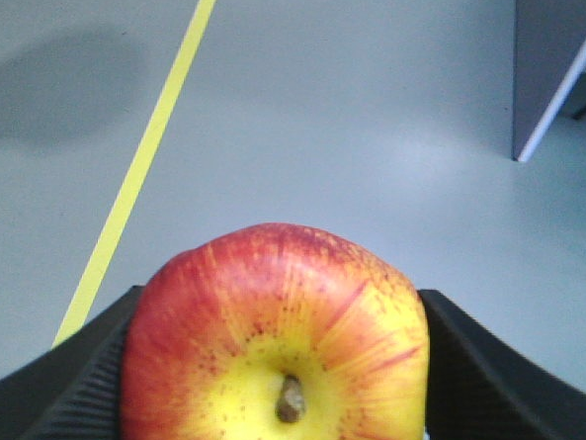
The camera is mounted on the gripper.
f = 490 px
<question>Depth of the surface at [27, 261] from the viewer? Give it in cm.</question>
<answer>about 127.8 cm</answer>
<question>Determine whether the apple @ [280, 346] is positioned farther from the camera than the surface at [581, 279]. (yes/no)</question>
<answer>no</answer>
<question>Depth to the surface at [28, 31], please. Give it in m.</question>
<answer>about 1.654 m</answer>
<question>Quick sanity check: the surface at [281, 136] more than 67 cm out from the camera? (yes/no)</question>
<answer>yes</answer>
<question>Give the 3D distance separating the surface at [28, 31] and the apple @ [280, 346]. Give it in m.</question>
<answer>about 1.917 m</answer>
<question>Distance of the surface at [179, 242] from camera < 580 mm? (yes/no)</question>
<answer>no</answer>
